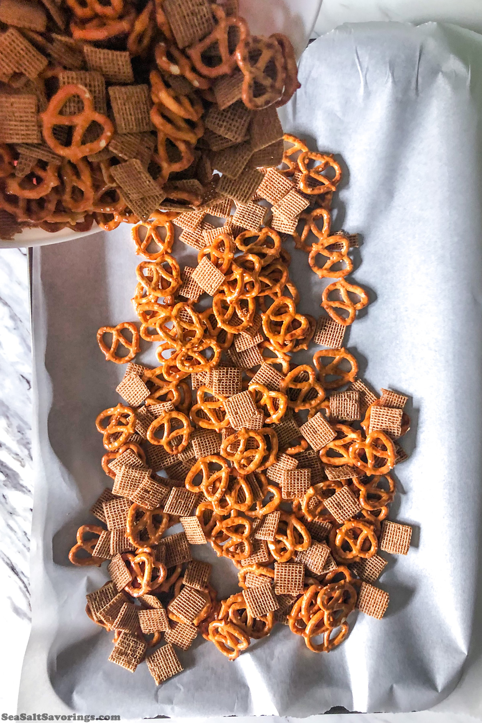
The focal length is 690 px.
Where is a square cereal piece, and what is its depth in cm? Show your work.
Position in the image: (131, 108)
Edges: (124, 85), (139, 132)
Apparent size = sqrt((139 - 124)**2 + (132 - 85)**2) = 49 px
Actual size ~ 2.5 cm
Depth = focal length * actual size / apparent size = 690 * 2.5 / 49 = 35.2 cm
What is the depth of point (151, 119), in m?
0.36
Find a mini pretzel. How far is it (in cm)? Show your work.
Position in the image: (76, 123)
Edges: (56, 92), (92, 153)
Apparent size = sqrt((92 - 56)**2 + (153 - 92)**2) = 71 px
Actual size ~ 3.6 cm
Depth = focal length * actual size / apparent size = 690 * 3.6 / 71 = 35.0 cm
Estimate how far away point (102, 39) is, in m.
0.35
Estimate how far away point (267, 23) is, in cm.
39.3
